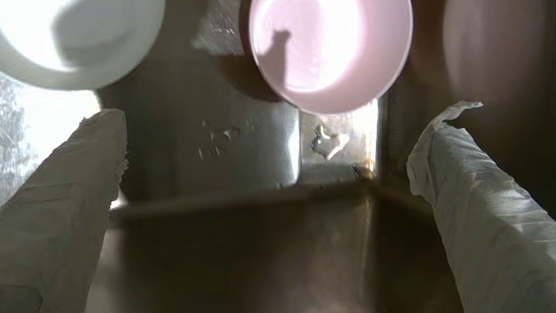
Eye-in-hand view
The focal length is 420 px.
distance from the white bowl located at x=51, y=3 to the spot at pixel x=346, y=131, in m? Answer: About 0.241 m.
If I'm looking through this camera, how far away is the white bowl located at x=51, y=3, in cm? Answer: It's roughly 26.9 cm from the lens.
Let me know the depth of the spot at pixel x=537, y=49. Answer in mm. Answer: 263 mm or so.
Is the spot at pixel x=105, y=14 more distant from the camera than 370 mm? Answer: No
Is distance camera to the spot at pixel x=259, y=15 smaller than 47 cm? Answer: Yes
